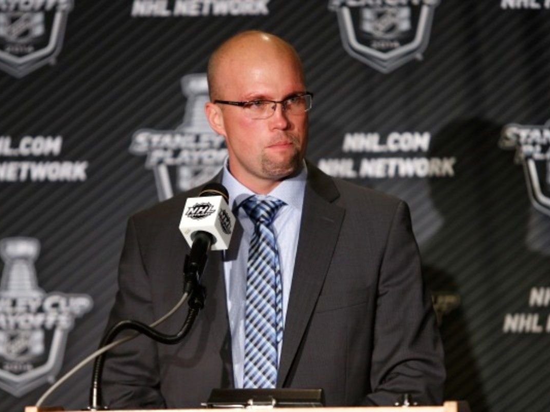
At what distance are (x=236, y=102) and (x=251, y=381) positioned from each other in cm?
91

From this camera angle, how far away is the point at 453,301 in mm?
7926

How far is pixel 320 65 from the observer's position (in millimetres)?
8220

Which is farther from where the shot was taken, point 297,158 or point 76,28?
point 76,28

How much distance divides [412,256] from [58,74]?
2.90 metres

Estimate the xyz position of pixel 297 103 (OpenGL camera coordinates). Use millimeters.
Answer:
(65, 302, -5860)

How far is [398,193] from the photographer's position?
8050 millimetres

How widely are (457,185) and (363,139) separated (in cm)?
43

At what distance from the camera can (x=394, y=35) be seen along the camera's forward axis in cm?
813

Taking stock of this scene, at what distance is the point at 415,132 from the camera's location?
26.4 feet

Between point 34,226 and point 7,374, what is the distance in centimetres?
63

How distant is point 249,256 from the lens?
234 inches

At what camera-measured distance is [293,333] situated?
18.5 feet

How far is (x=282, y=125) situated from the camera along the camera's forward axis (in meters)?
5.75

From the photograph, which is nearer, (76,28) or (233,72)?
(233,72)

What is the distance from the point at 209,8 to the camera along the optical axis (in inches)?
329

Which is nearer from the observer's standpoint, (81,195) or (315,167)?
(315,167)

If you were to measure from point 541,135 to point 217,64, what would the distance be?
2060mm

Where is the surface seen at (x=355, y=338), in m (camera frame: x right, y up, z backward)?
(0.23, -0.38, -5.78)

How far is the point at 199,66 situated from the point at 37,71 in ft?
2.30

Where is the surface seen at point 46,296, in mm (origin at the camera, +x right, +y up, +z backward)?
(-935, -372, -8174)
